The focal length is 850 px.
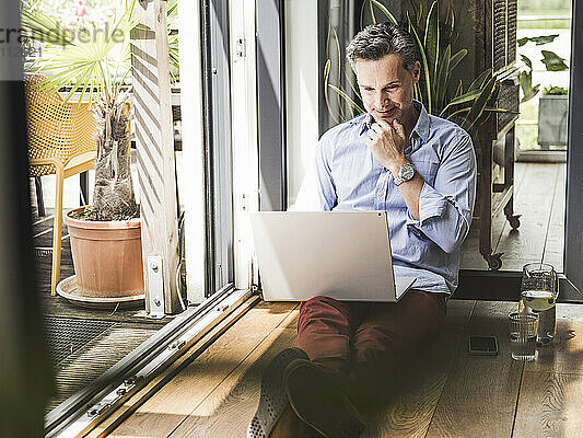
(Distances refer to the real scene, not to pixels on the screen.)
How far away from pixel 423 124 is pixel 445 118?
0.16 metres

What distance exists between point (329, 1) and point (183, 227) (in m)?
1.10

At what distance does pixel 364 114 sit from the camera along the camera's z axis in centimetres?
340

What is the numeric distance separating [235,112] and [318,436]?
1.77 meters

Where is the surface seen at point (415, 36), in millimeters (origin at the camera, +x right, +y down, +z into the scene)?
(492, -725, 3380)

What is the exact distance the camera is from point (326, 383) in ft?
7.27

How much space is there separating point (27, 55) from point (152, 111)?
3.69 ft

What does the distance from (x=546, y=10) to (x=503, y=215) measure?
0.82 meters

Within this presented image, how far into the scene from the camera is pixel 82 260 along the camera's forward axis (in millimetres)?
2601

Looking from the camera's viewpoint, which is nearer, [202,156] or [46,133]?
[46,133]

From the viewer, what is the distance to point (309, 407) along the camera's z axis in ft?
7.06

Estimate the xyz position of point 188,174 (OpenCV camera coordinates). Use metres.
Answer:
(-0.42, -0.18, 3.44)

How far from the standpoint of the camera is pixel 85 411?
2.47 metres

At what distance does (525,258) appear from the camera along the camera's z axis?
3508 millimetres

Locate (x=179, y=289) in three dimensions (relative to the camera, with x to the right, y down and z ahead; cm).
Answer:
(-45, 28, 341)

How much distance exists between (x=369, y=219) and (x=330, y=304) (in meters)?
0.33

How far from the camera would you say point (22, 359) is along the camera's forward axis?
6.59ft

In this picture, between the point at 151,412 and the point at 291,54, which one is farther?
the point at 291,54

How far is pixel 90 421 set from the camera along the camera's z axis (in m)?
2.40

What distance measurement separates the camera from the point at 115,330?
2.88 m

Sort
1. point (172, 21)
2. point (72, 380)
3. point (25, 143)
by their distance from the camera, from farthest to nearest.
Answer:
1. point (172, 21)
2. point (72, 380)
3. point (25, 143)

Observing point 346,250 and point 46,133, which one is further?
point 346,250

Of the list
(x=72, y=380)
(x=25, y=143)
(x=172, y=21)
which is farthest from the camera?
(x=172, y=21)
